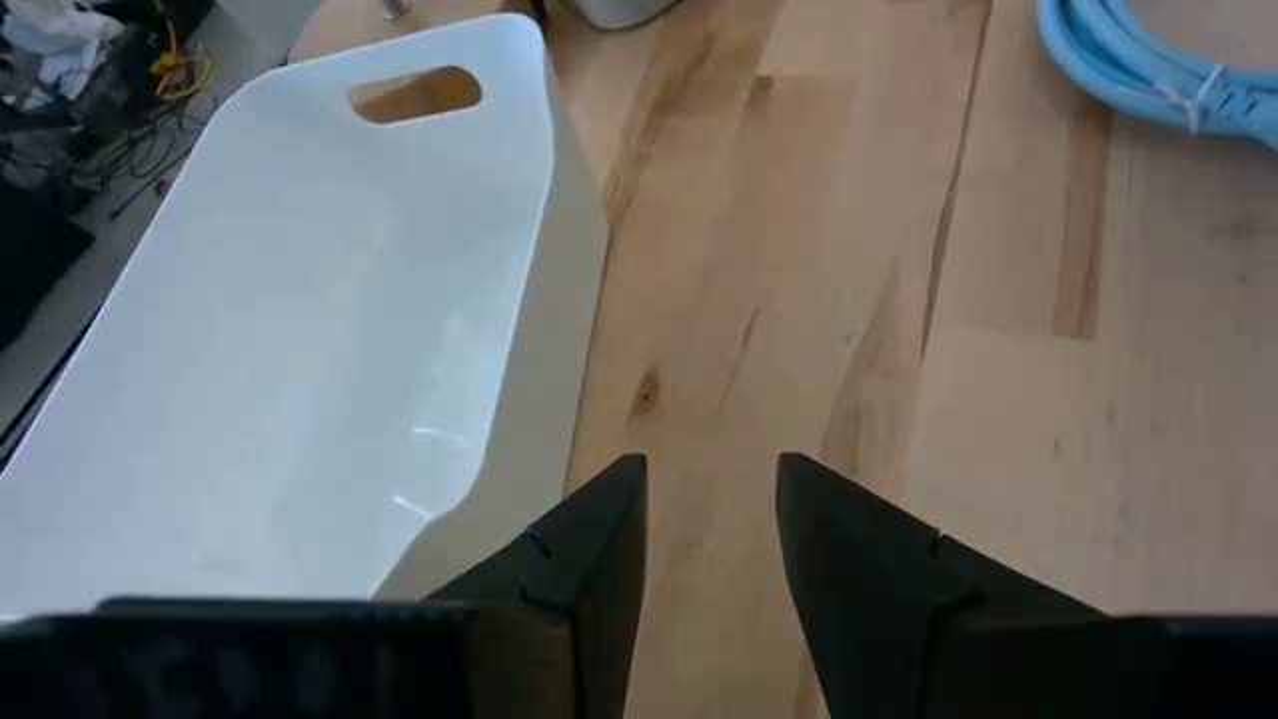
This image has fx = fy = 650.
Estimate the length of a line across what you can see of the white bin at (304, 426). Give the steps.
Real size ≈ 15.9 cm
Edge pixels: (94, 324), (595, 299)
Size in pixels = √((595 − 94)² + (324 − 299)²) = 502 px
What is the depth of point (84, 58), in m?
2.676
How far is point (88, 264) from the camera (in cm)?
220.3
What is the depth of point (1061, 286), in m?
0.196
